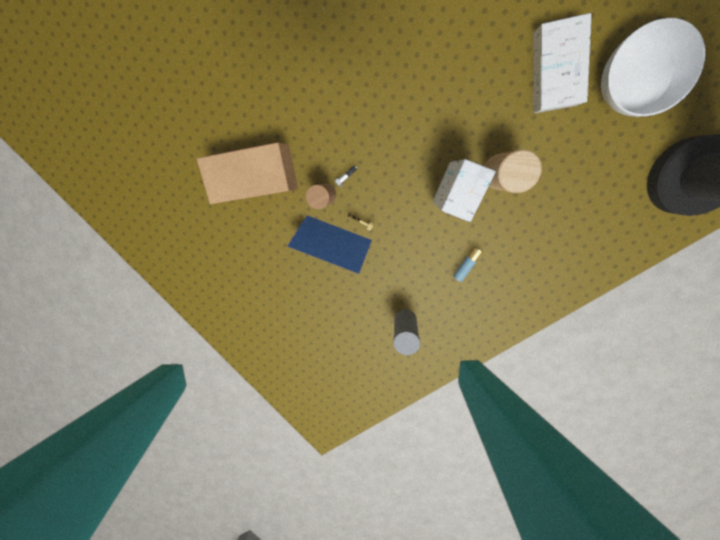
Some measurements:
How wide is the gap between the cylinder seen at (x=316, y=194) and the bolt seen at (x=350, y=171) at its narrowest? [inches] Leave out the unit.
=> 0.3
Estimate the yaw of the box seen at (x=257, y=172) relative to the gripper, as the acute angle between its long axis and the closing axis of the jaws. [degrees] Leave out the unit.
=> 9
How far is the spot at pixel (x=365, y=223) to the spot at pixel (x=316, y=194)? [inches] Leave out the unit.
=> 3.2
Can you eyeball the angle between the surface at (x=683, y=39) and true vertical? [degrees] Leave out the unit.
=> 15
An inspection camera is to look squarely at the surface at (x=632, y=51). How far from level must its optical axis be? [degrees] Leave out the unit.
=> 90
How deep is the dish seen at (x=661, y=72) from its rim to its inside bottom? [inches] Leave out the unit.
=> 1.0
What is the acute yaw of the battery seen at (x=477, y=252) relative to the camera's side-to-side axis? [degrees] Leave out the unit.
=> 60
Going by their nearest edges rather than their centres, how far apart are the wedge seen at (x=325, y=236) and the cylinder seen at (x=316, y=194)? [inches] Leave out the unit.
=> 0.9
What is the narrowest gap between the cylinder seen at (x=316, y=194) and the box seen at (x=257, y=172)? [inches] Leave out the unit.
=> 1.0
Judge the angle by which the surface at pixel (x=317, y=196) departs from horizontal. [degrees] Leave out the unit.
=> 0
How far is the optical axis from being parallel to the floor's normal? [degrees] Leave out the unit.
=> 19
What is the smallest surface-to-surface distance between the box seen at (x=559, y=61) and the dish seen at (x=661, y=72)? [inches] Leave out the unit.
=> 0.7
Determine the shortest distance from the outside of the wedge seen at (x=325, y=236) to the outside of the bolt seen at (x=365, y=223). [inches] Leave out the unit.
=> 0.5
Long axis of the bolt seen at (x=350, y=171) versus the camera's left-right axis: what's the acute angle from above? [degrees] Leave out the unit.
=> 39
